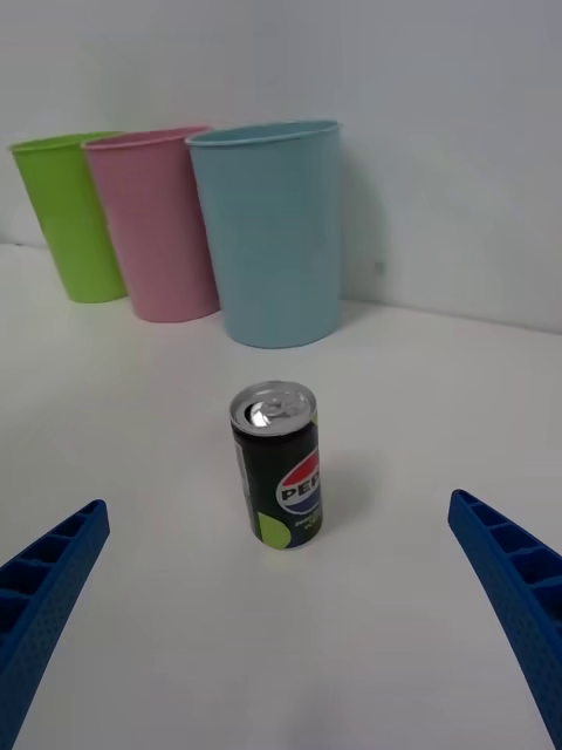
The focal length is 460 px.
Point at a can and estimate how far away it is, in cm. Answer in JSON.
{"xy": [278, 465], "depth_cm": 26.4}
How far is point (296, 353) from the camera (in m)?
0.522
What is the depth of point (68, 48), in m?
0.671
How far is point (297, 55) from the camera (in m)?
0.511
